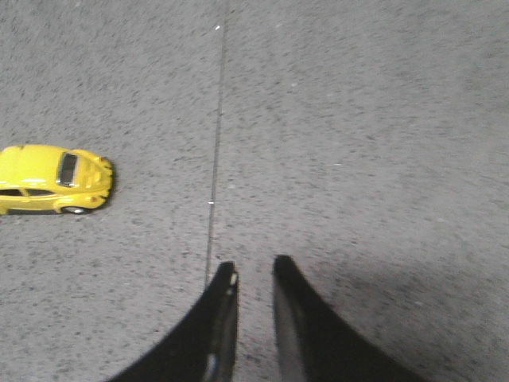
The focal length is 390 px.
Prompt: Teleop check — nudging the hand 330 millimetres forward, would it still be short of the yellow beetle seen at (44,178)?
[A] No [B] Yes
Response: [A]

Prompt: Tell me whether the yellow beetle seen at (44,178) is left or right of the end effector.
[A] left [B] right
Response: [A]

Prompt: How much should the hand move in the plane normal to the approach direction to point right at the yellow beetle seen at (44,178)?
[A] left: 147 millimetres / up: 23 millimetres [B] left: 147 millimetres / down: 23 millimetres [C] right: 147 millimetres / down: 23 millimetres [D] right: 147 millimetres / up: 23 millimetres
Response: [B]

